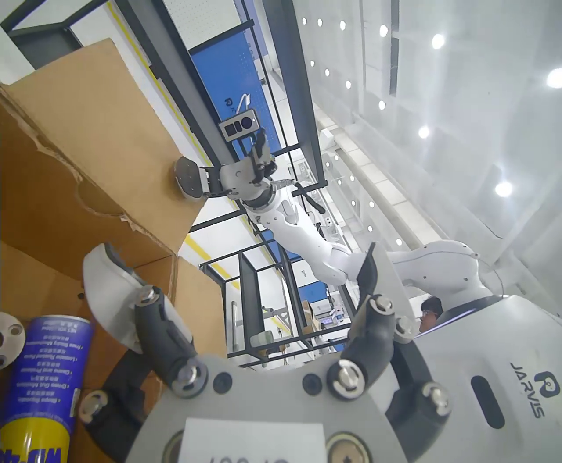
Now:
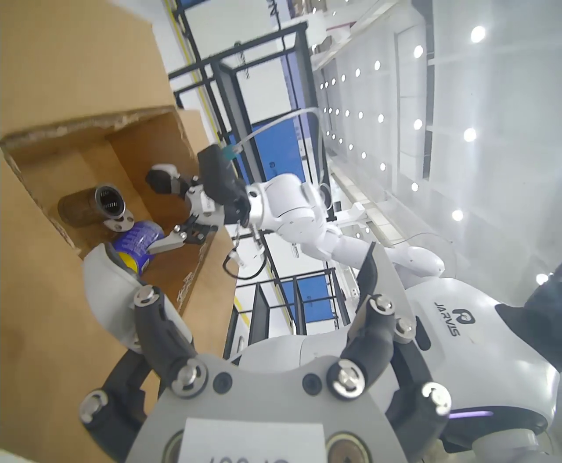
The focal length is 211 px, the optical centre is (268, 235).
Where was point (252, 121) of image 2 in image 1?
[189, 45]
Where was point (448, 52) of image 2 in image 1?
out of view
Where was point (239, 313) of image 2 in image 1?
[226, 281]
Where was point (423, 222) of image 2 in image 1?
[390, 143]
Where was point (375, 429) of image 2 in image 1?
on the gripper
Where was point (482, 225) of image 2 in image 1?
[447, 141]
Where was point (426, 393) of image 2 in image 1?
on the gripper
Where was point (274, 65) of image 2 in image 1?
out of view
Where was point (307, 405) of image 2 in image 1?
on the gripper
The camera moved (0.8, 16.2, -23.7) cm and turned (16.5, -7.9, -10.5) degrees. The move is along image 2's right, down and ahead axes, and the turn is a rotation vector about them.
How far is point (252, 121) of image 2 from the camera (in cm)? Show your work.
Match in image 1: (189, 45)
Lens distortion: too large to triangulate
Depth by eye ~ 278.7 cm
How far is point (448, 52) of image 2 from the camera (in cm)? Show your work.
Match in image 1: out of view, so can't triangulate
Depth by eye ~ 325.5 cm
